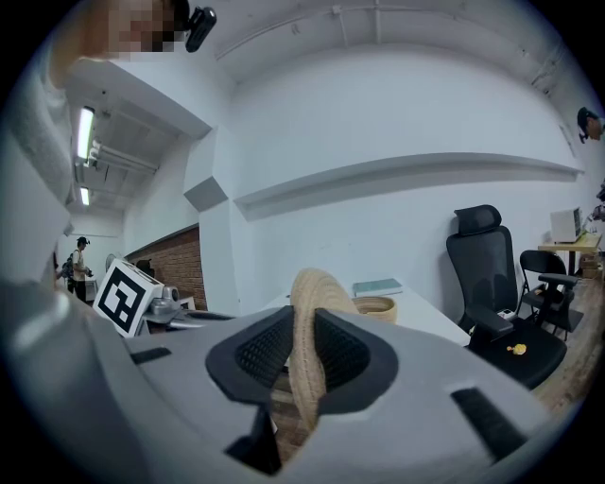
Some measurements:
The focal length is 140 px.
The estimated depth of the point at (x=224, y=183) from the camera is 37.0 inches.
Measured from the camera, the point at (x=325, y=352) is 3.3 inches away.
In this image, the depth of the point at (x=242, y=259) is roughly 39.9 inches.
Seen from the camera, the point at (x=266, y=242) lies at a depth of 42.2 inches.
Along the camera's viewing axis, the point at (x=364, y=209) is 34.1 inches out.
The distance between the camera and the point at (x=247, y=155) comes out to 38.1 inches.
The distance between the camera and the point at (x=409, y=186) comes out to 30.6 inches.
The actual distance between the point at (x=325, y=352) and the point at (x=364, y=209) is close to 35.7 inches.
